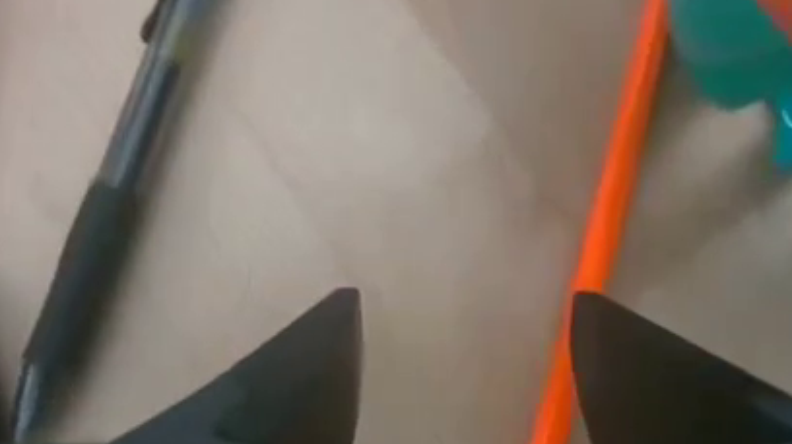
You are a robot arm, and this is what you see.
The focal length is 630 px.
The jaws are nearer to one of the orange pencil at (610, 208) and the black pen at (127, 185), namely the orange pencil.
